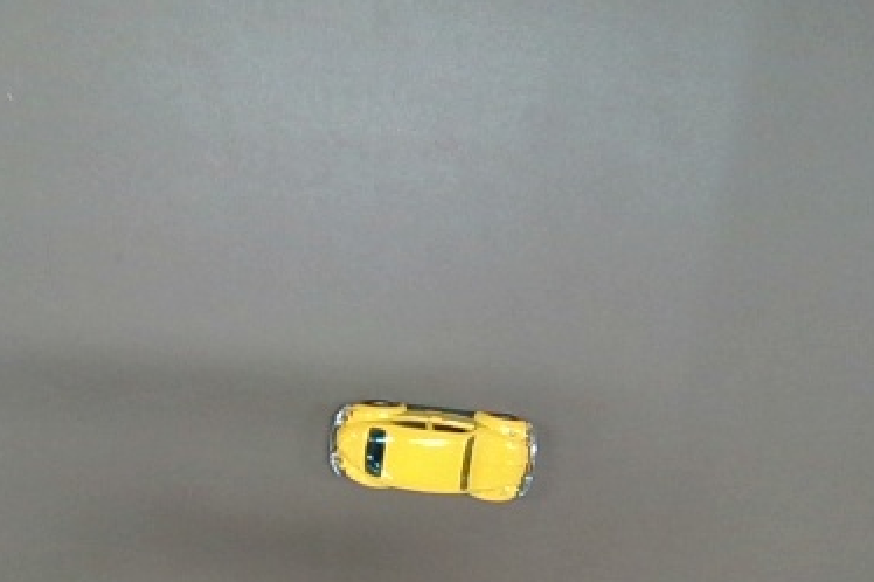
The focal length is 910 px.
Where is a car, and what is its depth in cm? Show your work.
Location: (433, 449)
Edges: (330, 438), (534, 462)
Size in pixels = √((534 − 330)² + (462 − 438)²) = 205 px
True size ≈ 11.3 cm
Depth = focal length × true size ÷ size in pixels = 910 × 11.3 ÷ 205 = 50.2 cm
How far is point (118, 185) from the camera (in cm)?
48.4
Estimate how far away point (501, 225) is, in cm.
48.9
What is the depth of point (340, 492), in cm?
52.0
